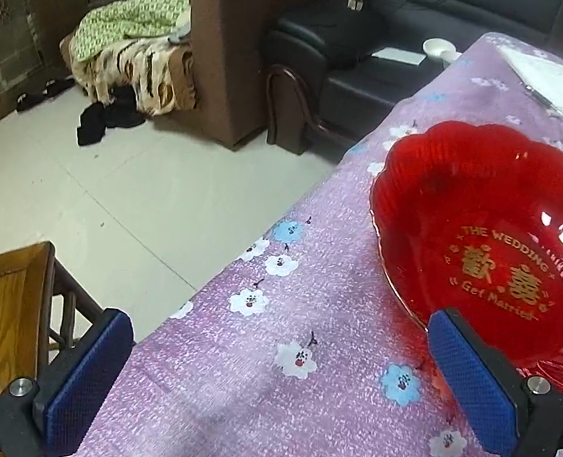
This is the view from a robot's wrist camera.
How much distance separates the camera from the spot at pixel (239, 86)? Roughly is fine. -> 126 cm
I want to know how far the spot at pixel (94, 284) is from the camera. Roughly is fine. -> 109 cm
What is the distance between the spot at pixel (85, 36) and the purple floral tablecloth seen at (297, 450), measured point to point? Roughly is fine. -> 220 cm
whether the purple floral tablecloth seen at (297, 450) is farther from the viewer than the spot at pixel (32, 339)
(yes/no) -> no
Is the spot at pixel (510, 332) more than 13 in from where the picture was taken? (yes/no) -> no
